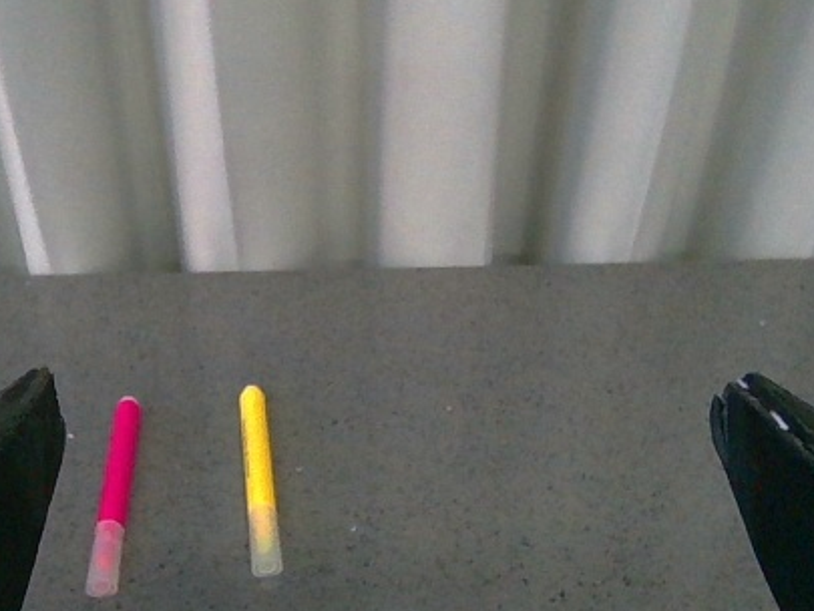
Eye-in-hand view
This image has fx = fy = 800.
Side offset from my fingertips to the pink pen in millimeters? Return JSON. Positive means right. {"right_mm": -121}
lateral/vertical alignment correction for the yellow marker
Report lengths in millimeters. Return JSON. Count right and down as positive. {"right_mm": -38, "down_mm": 286}
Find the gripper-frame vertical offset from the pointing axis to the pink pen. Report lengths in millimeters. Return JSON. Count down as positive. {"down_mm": 286}
